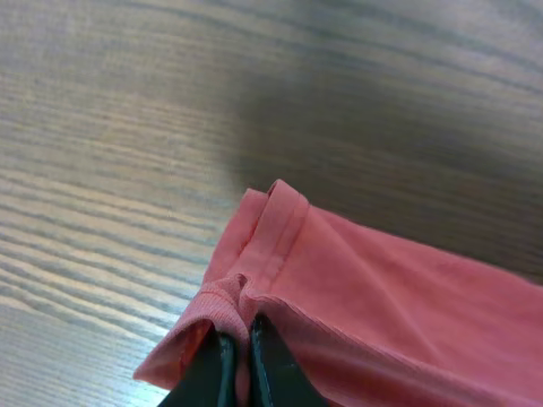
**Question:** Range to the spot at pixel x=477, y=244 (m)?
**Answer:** Around 0.22 m.

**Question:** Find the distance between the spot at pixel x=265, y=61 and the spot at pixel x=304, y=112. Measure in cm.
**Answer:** Around 4 cm.

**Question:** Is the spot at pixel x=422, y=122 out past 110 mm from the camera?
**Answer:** Yes.

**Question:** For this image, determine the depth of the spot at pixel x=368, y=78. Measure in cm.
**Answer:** Around 22 cm.

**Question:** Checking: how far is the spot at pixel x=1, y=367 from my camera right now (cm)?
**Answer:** Around 21 cm.

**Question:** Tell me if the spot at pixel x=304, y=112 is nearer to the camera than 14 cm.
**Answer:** No.

